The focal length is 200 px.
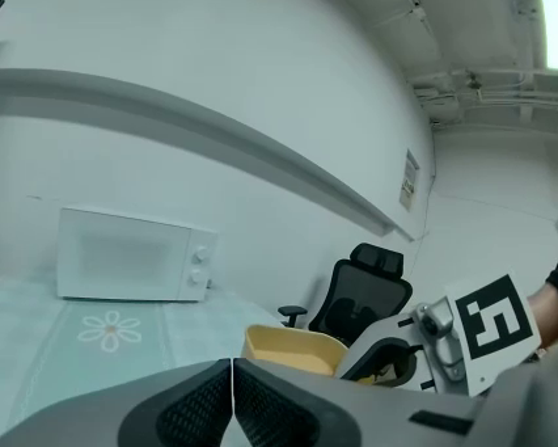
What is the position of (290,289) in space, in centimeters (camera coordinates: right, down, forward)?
(9.0, 45.5, 135.9)

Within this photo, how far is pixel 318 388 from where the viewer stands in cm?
6.2

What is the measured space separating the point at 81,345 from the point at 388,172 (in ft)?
6.86

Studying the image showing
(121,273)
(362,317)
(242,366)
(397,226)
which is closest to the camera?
(242,366)

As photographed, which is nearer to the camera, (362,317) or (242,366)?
(242,366)

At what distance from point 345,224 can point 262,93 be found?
1.13 meters

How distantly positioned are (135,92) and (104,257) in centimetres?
67.0

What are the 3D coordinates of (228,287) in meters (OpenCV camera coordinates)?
(-0.278, 0.362, 1.051)

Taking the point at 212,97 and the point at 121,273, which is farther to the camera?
the point at 212,97

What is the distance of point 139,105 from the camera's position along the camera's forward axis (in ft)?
2.23

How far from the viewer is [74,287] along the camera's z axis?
310 mm

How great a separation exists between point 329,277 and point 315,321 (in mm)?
434

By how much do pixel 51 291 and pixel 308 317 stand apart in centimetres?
165.0

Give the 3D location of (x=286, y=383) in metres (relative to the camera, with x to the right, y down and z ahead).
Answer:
(0.006, 0.064, 0.065)

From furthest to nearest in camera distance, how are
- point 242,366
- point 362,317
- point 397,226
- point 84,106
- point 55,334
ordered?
point 397,226 > point 362,317 > point 84,106 > point 55,334 > point 242,366

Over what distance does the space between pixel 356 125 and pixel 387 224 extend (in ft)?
3.70

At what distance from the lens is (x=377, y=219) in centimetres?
196.4

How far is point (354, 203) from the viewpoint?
5.475ft

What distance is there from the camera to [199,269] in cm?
57.1

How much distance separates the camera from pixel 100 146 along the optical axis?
0.60 meters

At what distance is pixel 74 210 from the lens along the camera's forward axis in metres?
0.31

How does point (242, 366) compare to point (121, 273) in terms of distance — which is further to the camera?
point (121, 273)

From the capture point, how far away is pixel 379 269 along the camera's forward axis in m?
1.26
